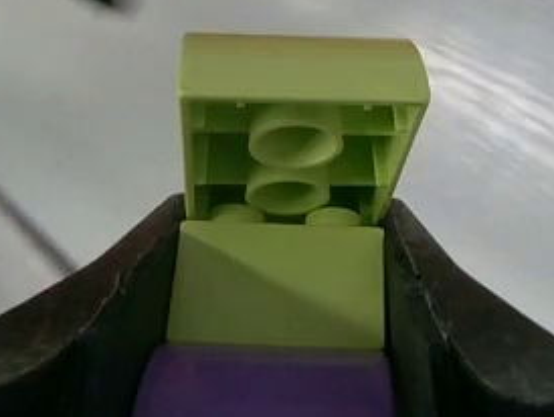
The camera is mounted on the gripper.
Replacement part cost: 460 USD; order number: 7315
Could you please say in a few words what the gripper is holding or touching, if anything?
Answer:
Toy building bricks
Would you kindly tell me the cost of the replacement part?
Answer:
The replacement part costs 460 USD.
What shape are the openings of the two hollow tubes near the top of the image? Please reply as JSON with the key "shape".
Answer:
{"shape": "round"}
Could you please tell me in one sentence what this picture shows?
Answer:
It shows yellow-green toy building bricks and a purple piece between the dark fingers of a gripper, above a pale, shiny surface.
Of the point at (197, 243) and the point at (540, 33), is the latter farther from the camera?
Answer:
Yes.
